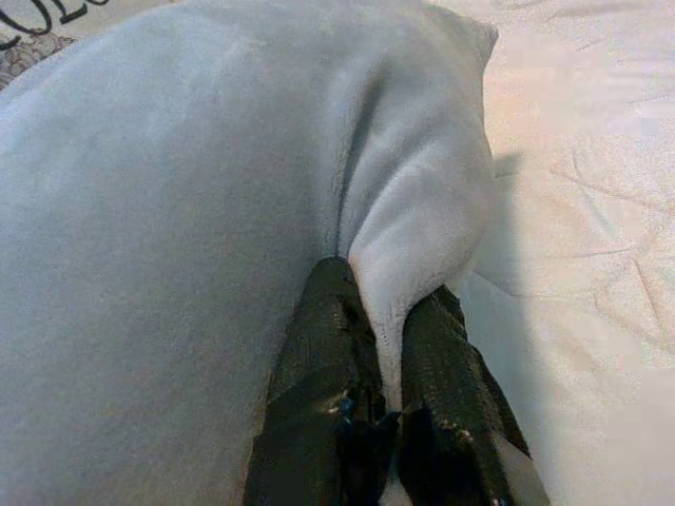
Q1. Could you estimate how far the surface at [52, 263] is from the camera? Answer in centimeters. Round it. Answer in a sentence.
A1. I'd estimate 8 cm.

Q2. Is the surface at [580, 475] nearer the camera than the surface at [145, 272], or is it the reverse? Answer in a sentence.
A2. The surface at [145, 272] is nearer.

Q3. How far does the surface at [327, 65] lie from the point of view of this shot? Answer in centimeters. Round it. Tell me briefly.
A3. Depth: 12 cm.

